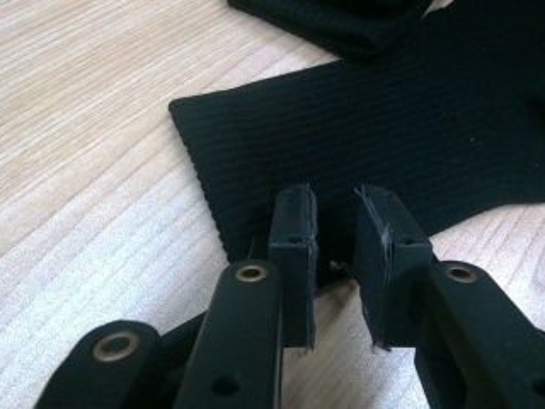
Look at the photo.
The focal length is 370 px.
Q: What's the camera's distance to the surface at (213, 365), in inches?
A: 1.9 in
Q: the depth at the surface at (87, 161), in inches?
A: 5.0 in
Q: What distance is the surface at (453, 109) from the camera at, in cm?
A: 12.9 cm
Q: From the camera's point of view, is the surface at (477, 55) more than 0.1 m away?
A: yes
